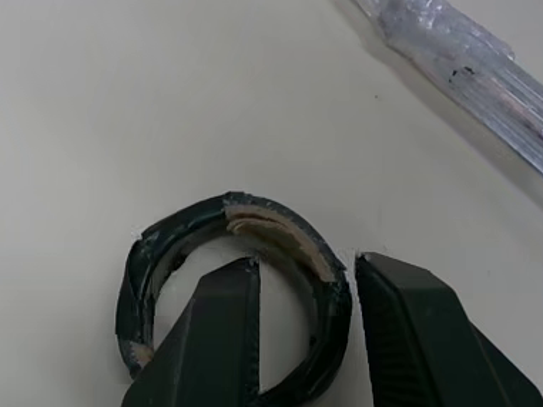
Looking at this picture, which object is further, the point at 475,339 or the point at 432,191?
the point at 432,191

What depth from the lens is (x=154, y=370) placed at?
0.069 m

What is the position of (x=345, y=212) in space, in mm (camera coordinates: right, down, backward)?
(14, 2, -112)

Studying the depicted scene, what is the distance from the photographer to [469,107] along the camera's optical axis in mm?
121

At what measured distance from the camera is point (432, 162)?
118 millimetres

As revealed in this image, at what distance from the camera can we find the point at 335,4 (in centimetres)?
13.3

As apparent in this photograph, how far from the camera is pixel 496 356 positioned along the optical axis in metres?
0.068

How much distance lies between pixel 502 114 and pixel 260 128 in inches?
1.99

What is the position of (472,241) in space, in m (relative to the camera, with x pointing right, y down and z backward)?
(0.040, 0.008, -0.112)

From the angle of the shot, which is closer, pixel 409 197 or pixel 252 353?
pixel 252 353

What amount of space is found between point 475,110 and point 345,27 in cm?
3.5

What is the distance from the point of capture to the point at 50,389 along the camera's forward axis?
99 mm

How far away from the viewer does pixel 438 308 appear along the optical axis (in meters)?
0.073

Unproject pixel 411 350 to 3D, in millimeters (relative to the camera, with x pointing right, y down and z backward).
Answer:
(17, 18, -68)

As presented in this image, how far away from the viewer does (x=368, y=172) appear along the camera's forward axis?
0.116 meters

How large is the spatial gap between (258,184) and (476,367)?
0.195 feet

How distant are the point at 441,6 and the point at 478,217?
0.047 meters

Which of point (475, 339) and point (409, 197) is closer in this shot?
point (475, 339)

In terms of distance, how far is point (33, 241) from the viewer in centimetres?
11.0

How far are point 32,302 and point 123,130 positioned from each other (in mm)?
40

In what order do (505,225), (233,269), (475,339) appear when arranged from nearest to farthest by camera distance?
(475,339)
(233,269)
(505,225)

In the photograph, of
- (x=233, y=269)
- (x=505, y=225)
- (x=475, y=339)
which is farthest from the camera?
(x=505, y=225)
